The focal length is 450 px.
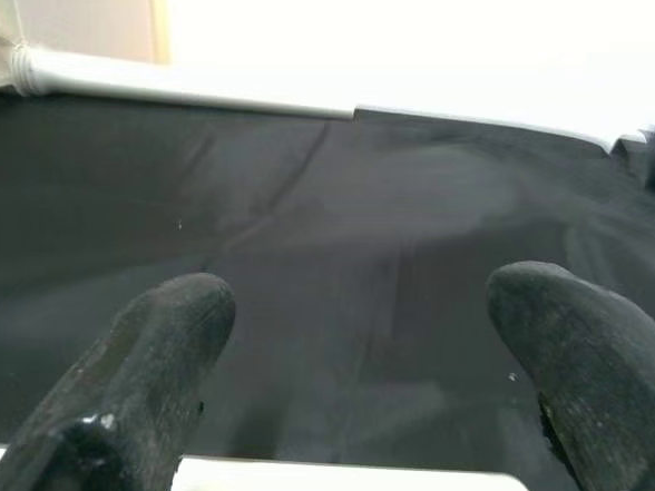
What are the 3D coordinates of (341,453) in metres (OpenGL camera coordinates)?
(0.006, -0.087, -0.188)

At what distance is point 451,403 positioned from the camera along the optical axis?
0.725 feet

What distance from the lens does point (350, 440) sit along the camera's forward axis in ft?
0.64

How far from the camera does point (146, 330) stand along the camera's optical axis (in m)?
0.07

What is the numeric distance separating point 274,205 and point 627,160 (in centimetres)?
44.5

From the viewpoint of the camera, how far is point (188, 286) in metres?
0.09

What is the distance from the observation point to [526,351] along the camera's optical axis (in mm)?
88

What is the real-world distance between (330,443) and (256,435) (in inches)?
1.23

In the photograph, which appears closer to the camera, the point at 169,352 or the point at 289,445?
the point at 169,352

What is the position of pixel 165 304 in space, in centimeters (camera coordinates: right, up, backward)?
(-2.8, -1.0, -7.7)

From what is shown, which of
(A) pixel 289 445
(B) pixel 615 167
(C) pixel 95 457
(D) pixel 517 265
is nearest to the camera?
(C) pixel 95 457

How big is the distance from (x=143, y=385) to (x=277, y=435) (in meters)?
0.14

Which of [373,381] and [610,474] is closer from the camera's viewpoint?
[610,474]

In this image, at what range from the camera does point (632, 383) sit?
6.3cm

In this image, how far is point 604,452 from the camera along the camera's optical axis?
6.7 cm

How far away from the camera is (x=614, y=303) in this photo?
7.5 centimetres

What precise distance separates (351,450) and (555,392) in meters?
0.13

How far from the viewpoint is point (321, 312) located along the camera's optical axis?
0.892 ft

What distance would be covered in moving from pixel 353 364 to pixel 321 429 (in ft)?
0.15

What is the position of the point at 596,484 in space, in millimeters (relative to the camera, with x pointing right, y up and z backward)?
(41, -36, -68)

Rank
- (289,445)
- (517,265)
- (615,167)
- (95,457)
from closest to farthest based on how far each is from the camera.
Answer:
(95,457)
(517,265)
(289,445)
(615,167)

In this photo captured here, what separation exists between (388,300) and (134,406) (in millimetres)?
242

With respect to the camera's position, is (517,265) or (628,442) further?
(517,265)
